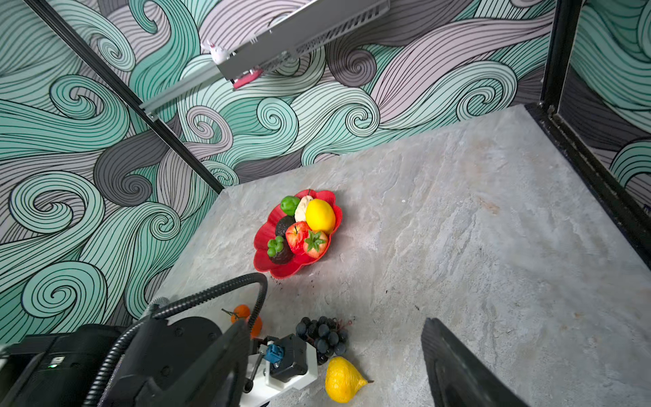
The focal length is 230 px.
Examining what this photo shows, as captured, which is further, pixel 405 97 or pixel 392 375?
pixel 405 97

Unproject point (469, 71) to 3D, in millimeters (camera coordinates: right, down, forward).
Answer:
(347, -312, 590)

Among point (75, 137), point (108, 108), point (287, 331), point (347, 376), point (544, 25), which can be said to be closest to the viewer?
point (347, 376)

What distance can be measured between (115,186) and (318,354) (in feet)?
2.682

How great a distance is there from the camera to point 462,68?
588 millimetres

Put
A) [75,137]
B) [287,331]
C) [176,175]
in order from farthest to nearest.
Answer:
[176,175], [75,137], [287,331]

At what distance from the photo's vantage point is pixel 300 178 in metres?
0.813

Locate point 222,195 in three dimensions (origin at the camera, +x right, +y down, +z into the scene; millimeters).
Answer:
(-489, -18, 993)

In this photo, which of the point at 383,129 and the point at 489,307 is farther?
the point at 383,129

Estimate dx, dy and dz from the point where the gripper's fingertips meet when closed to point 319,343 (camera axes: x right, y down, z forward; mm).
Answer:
(-23, 160, 264)

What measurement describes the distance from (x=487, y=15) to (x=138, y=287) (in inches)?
47.38

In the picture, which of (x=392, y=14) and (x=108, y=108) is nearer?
(x=392, y=14)

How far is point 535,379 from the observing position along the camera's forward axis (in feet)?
0.925

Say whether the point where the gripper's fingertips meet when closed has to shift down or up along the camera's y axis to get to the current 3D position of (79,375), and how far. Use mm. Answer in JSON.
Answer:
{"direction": "down", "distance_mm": 84}

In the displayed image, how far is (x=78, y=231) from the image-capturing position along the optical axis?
64.5 cm

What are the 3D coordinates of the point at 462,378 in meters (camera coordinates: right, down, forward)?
(0.037, 0.049, 0.067)

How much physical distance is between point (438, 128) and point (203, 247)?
0.850 metres

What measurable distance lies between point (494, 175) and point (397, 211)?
8.41 inches

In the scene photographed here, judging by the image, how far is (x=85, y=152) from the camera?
0.682 meters

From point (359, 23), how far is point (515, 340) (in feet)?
1.901

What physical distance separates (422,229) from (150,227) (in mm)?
896

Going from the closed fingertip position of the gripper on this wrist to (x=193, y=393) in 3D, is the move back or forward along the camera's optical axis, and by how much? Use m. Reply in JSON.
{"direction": "back", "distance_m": 0.036}

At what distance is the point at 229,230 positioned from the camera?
2.592ft

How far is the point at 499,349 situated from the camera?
0.314 m

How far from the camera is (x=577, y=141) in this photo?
1.619 ft

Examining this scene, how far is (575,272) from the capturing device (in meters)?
0.331

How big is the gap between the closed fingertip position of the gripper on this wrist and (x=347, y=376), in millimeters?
299
